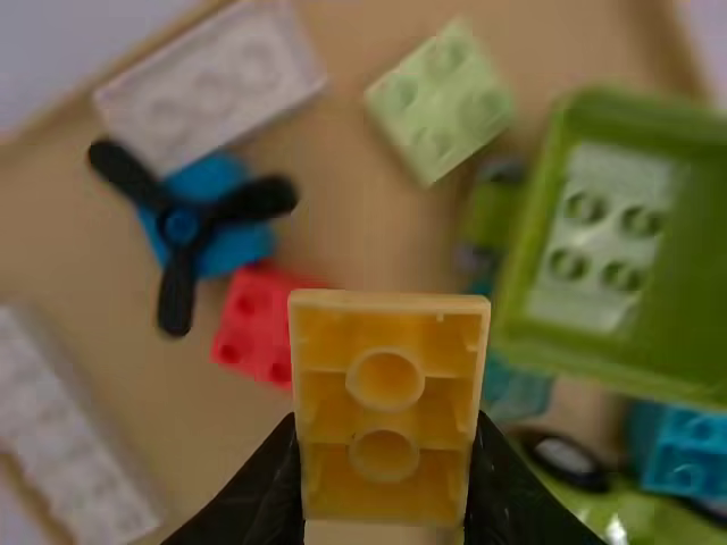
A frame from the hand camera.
Please tell me whether the spot at (620, 44) or the yellow block located at (386, 410) is farther from the camera. Answer in a sentence.
For the spot at (620, 44) versus the yellow block located at (386, 410), the deeper object is the spot at (620, 44).
what depth is the spot at (249, 403) at
Answer in a sentence.
The distance from the camera to the spot at (249, 403) is 6.4 inches.
If I'm looking through this camera, how far away is the spot at (230, 496)? Answer in a sentence.
In camera coordinates, the spot at (230, 496) has a depth of 2.4 inches.
